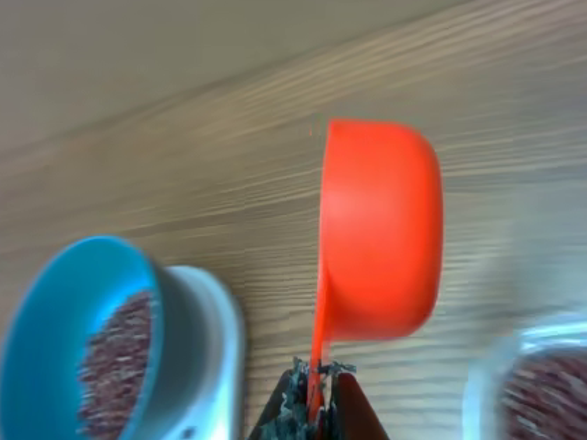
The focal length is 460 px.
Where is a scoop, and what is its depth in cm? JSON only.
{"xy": [382, 187], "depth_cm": 10.3}
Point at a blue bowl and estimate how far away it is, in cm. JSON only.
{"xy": [99, 271], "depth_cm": 36.0}
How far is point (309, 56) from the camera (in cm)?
43.9
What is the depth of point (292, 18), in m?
0.400
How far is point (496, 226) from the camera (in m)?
0.303
